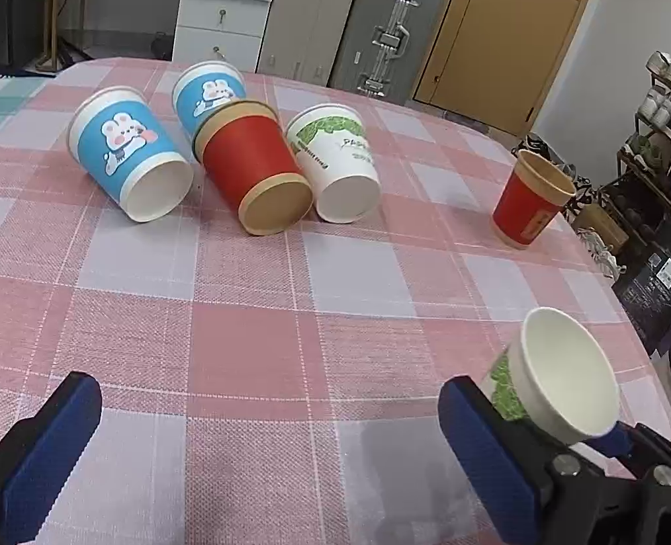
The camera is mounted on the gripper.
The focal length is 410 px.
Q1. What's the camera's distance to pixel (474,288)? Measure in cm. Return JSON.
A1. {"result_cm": 33.6}

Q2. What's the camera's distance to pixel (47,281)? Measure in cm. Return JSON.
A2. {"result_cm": 20.2}

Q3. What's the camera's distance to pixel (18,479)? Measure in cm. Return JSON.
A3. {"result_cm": 5.4}

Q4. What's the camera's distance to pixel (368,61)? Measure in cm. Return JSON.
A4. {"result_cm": 151.2}

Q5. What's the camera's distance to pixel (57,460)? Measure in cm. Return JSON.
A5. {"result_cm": 7.3}

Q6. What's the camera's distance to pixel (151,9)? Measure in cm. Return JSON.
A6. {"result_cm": 155.1}

